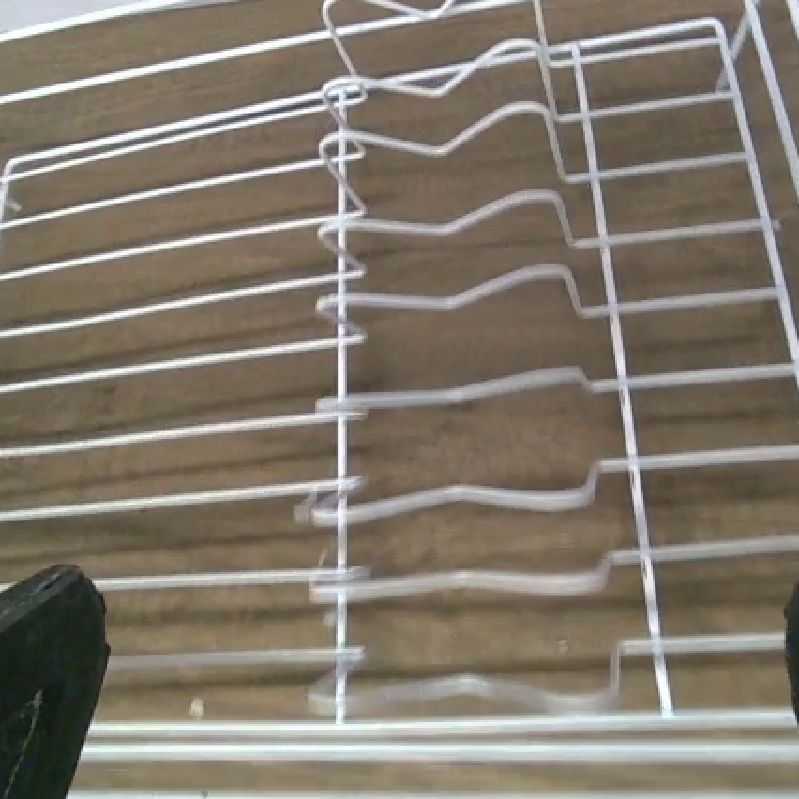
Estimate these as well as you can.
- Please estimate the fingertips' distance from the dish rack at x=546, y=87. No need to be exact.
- 11 in
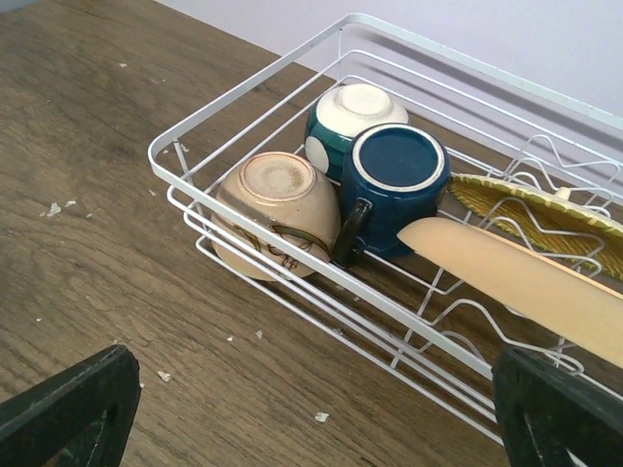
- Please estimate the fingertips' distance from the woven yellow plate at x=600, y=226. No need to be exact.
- 8 in
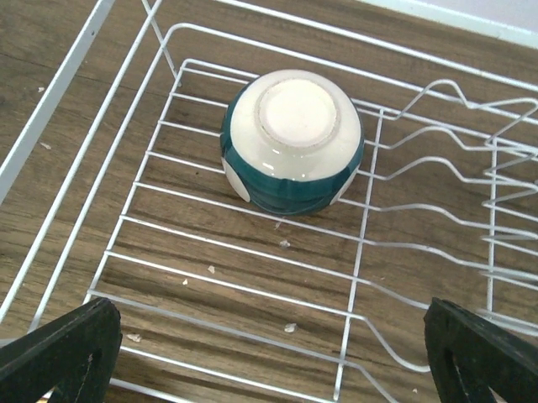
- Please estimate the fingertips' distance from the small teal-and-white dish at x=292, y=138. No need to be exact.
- 6 in
